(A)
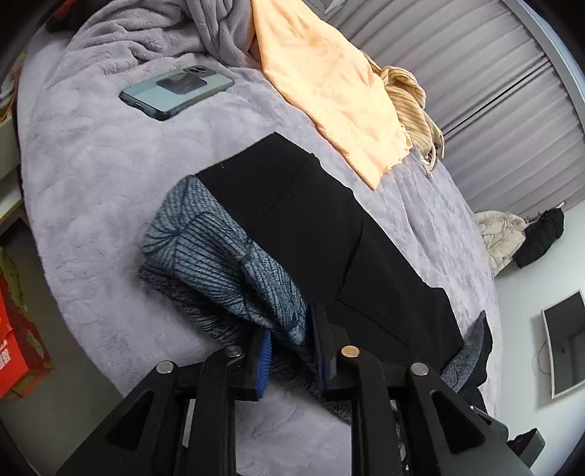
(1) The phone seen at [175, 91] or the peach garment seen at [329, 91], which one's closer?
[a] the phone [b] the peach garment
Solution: a
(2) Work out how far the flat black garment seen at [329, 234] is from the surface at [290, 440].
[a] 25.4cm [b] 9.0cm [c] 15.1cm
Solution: c
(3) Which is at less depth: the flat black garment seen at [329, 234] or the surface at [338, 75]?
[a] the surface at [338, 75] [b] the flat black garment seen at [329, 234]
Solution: b
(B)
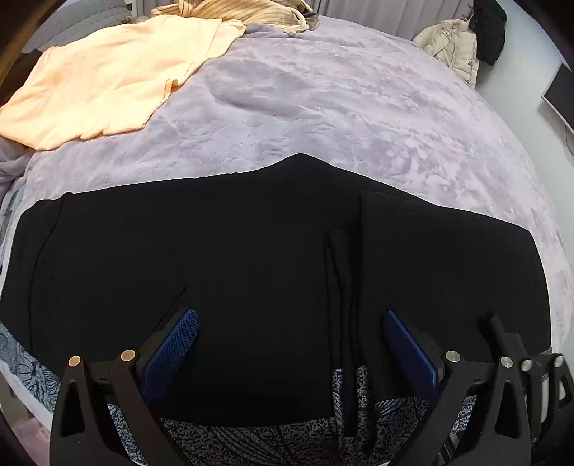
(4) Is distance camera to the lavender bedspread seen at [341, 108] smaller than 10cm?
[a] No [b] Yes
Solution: a
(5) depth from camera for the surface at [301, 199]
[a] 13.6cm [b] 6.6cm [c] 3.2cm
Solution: a
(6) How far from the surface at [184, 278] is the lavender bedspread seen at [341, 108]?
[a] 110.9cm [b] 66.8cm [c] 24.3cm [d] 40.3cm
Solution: c
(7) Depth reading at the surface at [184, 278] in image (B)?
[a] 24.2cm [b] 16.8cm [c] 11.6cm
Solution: c
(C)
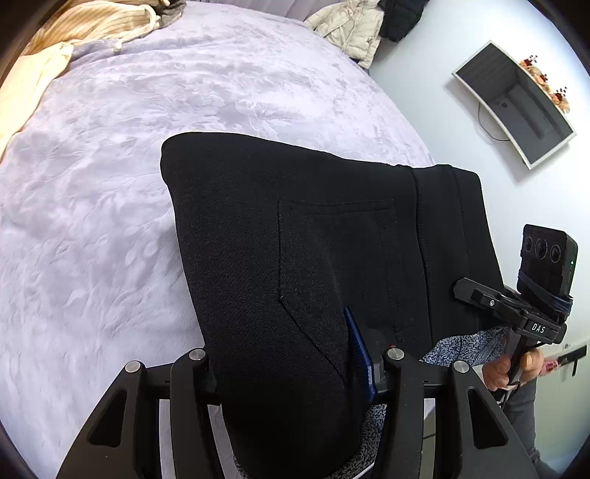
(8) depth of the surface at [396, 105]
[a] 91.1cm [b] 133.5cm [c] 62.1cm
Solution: b
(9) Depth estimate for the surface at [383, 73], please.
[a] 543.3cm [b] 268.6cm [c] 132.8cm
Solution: c
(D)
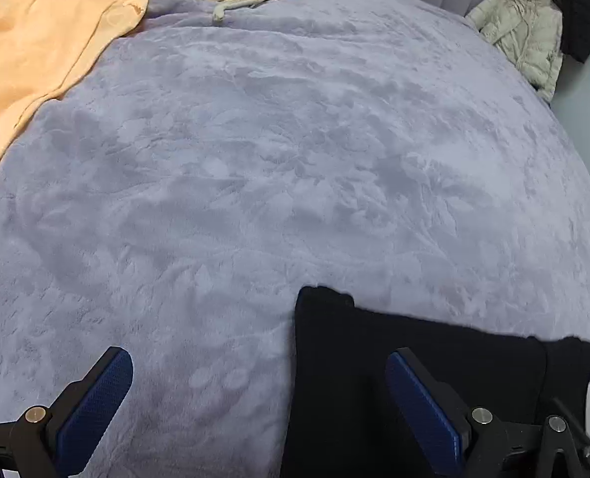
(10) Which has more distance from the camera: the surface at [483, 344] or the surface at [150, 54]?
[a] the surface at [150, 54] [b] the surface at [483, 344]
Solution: a
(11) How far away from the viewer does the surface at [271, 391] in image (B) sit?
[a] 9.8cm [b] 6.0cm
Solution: a
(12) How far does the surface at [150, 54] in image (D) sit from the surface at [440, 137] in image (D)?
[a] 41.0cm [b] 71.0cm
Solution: a
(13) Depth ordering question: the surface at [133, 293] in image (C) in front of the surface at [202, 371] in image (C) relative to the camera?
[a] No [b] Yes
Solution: a
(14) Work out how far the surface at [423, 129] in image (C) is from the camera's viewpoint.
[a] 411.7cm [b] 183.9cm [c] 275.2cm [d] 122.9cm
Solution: d
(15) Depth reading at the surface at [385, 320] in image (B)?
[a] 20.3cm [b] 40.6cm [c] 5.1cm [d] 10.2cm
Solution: d
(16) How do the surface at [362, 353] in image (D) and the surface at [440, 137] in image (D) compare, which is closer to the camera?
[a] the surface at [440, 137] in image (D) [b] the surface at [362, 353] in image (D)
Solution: b
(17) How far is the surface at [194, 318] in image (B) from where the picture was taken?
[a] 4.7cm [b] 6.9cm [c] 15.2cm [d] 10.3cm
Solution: d
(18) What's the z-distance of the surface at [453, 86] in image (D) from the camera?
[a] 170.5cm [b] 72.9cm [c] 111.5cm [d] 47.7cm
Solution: d
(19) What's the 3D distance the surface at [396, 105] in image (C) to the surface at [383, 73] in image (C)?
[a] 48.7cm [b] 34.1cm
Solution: b
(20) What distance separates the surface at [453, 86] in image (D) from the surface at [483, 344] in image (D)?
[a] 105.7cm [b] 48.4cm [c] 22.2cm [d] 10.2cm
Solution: b
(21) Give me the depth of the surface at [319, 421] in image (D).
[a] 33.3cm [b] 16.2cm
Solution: b
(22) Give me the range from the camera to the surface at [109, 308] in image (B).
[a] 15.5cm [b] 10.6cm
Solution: b
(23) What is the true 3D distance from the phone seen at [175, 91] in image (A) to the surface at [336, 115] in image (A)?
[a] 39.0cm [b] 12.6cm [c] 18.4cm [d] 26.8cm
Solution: d
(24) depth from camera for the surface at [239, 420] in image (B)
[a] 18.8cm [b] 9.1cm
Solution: b
